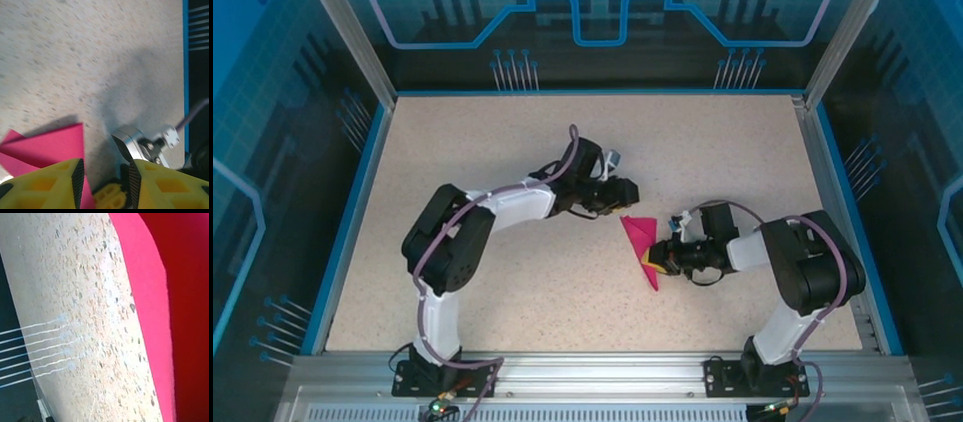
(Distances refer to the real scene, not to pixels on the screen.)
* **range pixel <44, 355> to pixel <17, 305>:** 24.3 cm
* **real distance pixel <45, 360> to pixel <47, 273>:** 20.1 cm
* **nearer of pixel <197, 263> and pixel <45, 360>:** pixel <197, 263>
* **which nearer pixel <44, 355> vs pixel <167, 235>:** pixel <167, 235>
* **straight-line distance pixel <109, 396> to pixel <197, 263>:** 12.8 cm
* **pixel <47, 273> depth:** 27.2 cm
